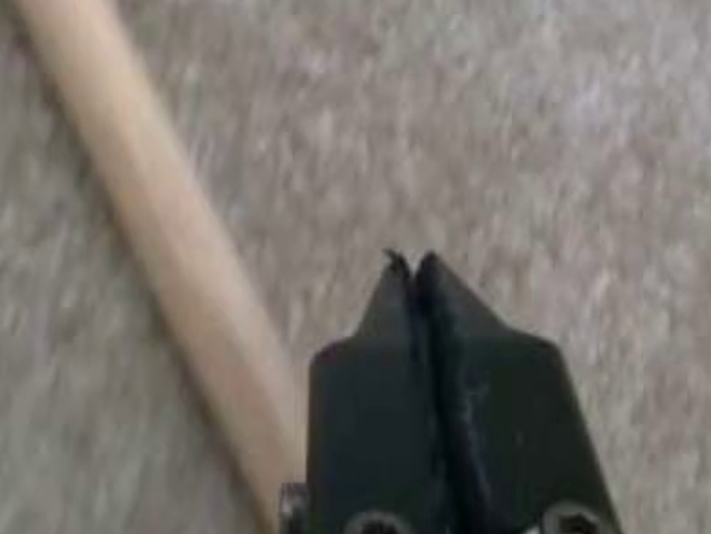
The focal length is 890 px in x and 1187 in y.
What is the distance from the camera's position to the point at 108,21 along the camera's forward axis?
0.162m

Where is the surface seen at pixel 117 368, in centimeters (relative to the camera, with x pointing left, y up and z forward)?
(4.0, -1.3, 14.8)

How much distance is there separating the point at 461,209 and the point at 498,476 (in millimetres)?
106

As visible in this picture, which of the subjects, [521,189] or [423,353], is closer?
[423,353]

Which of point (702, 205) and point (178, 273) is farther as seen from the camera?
point (702, 205)

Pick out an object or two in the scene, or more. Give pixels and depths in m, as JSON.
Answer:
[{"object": "stick", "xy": [81, 68], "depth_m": 0.157}]

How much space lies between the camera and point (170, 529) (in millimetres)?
142

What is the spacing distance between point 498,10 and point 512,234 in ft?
0.174

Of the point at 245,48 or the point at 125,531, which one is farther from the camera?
the point at 245,48

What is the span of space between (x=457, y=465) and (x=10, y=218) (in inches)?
3.34

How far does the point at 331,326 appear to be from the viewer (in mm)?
174

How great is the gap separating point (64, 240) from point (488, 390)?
7.9 cm

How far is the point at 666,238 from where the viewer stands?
24.2cm

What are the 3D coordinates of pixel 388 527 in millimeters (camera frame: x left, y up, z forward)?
(-3, -21, 95)

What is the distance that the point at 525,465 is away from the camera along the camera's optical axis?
10.4 cm

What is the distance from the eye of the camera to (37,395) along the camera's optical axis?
140 millimetres

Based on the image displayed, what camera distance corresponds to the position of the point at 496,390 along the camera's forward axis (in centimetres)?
11.3

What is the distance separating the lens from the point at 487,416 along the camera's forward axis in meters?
0.109
